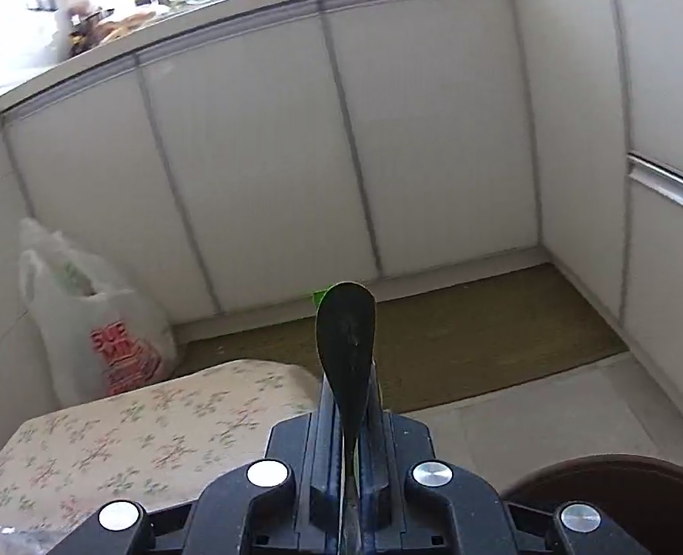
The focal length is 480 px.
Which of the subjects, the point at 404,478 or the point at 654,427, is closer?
the point at 404,478

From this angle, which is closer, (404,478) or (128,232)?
(404,478)

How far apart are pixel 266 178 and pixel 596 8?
72.8cm

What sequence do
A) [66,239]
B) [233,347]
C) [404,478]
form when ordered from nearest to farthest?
[404,478]
[66,239]
[233,347]

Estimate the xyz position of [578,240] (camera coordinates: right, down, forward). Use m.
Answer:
(0.479, -0.073, 0.874)

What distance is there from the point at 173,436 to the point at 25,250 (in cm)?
67.0

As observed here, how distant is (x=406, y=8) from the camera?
0.845 m

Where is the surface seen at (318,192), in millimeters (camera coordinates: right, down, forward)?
(-50, -184, 1020)

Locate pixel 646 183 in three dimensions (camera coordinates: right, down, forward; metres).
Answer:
(0.442, -0.134, 0.577)

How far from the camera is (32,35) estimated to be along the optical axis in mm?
1014

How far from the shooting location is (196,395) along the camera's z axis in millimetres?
599

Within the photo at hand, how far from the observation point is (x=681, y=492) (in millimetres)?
287

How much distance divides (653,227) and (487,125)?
0.477 metres

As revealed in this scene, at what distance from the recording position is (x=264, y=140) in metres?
0.960

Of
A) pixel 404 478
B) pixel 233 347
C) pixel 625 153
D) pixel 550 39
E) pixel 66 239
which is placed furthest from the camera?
pixel 233 347

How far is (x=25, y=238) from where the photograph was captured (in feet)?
2.933

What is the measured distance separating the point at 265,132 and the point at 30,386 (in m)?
0.769

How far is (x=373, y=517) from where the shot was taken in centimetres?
7.4

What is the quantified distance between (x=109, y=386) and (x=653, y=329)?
106.6 centimetres

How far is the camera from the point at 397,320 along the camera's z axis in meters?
1.109

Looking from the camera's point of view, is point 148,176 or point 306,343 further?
point 306,343

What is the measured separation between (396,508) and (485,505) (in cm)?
1.6

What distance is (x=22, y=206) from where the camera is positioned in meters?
0.960
